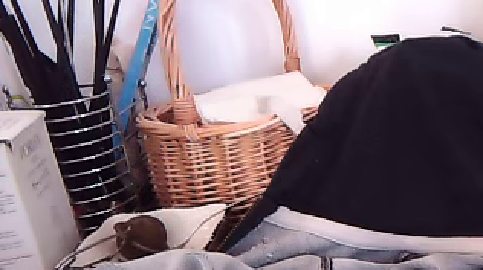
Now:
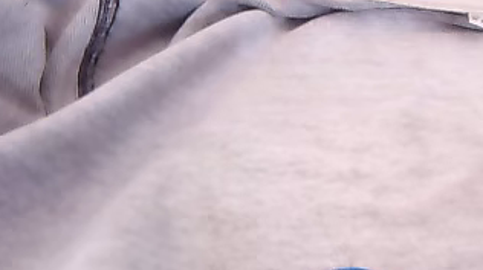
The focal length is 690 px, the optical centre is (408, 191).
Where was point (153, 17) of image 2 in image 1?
out of view
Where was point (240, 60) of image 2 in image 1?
out of view
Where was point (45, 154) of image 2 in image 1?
out of view
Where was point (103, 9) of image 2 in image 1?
out of view
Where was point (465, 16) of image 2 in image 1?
out of view
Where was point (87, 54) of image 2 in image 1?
out of view
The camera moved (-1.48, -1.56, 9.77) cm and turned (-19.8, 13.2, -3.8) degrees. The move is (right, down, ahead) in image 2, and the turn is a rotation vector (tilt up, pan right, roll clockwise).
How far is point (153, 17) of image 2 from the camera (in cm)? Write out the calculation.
Match in image 1: out of view, so can't triangulate
Depth by eye ≈ 36.4 cm
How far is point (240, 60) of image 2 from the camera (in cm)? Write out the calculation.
Match in image 1: out of view, so can't triangulate
Depth by eye ≈ 36.7 cm
